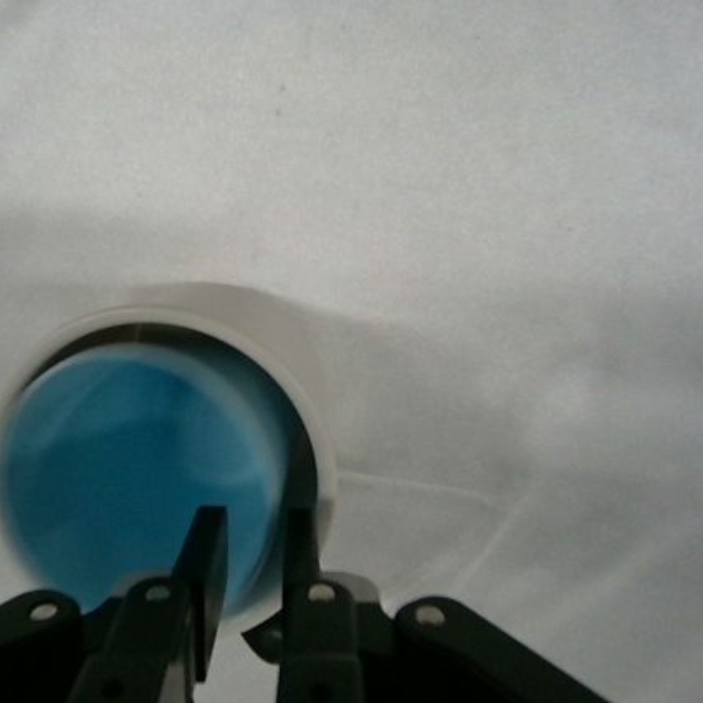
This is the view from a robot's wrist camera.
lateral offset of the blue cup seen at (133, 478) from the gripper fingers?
Looks like 3.4 cm left.
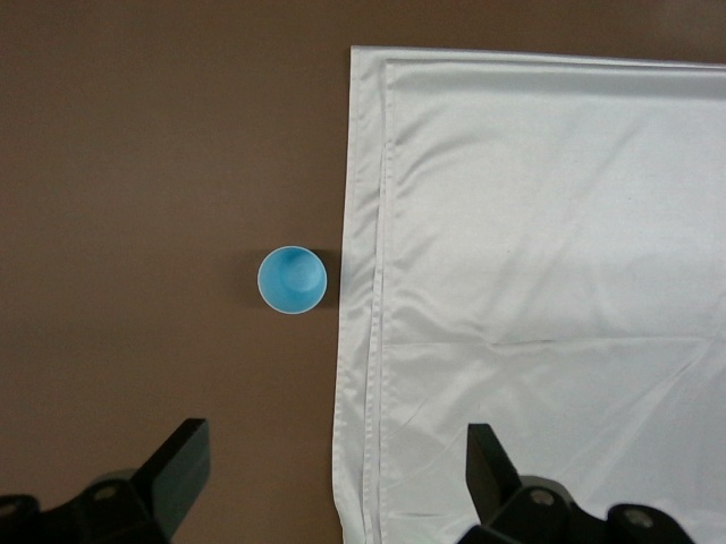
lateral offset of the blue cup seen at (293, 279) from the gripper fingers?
Looks like 8.5 cm left.
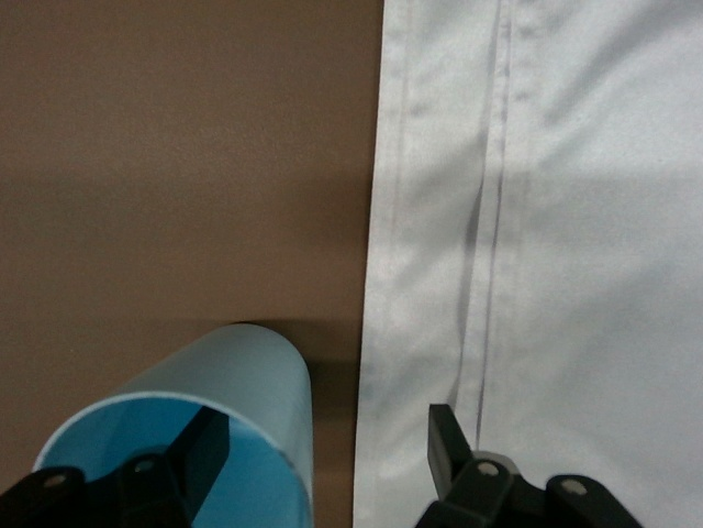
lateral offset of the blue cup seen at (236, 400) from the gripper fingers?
Looks like 2.1 cm left.
